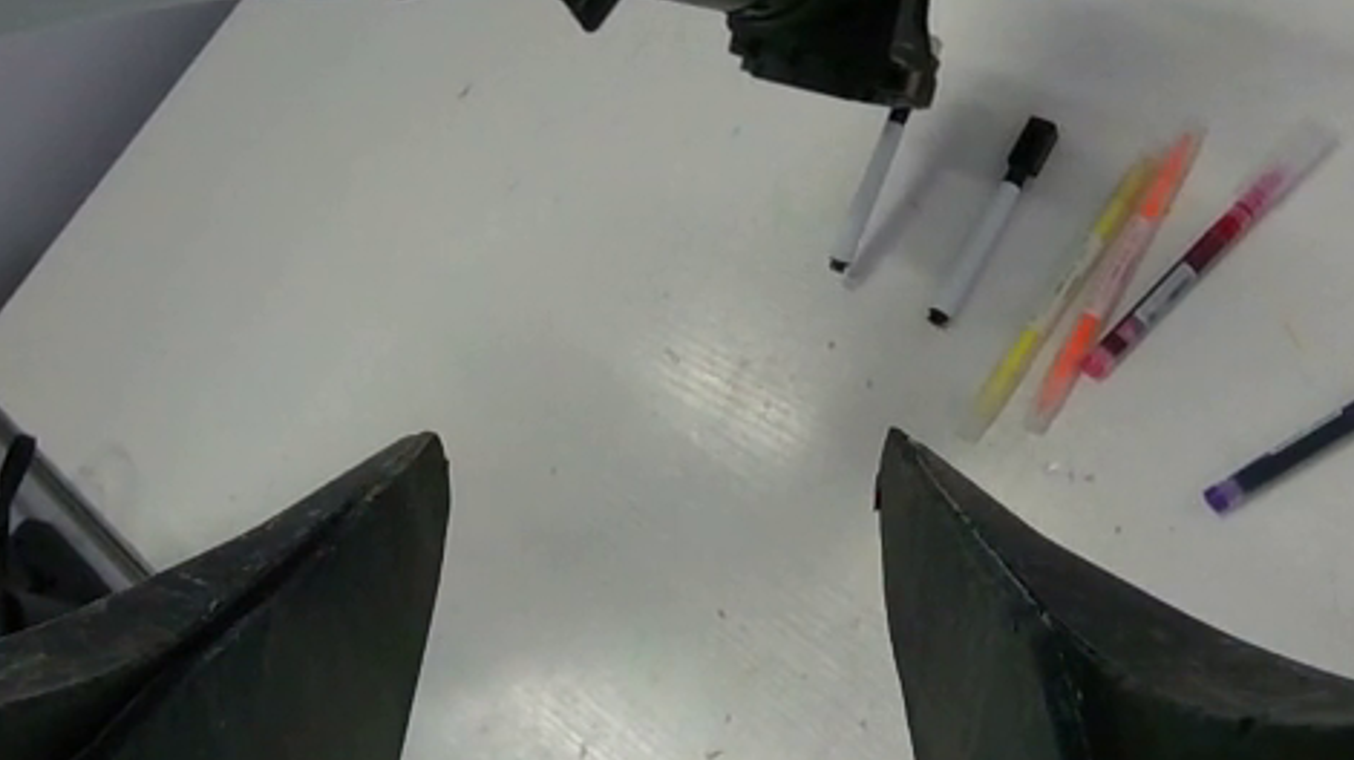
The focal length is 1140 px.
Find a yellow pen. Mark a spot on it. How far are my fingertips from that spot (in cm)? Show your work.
Where the fingertips would meet: at (655, 465), depth ≈ 14.9 cm
Yellow pen: at (1119, 208), depth ≈ 48.1 cm
Ahead = object depth − fingertip depth = 48.1 − 14.9 = 33.2 cm
Right of the fingertips ≈ 18.5 cm
Down from the fingertips ≈ -6.8 cm
Total distance = √(ahead² + right² + down²) = √(33.2² + 18.5² + (-6.8)²) = 38.6 cm
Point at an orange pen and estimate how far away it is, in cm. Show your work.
Pixel: (1176, 165)
Opposite edges: (1032, 428), (1197, 127)
Size in pixels = √((1197 − 1032)² + (428 − 127)²) = 343 px
True size ≈ 15.1 cm
Distance from the camera = focal length × true size ÷ size in pixels = 1140 × 15.1 ÷ 343 = 50.2 cm
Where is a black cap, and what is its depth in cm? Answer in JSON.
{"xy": [1035, 142], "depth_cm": 49.8}
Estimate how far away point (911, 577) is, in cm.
12.4
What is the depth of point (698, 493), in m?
0.50
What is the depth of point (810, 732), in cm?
44.7
